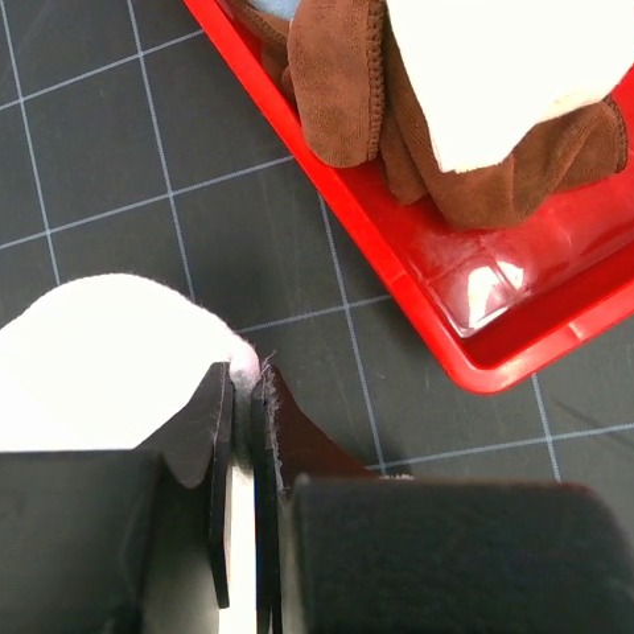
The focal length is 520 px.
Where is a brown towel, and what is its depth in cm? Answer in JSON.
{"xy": [336, 36], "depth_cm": 22.1}
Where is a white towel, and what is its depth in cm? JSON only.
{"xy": [497, 66], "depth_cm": 19.9}
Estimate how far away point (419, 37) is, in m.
0.20
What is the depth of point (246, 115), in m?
0.36
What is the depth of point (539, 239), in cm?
31.5
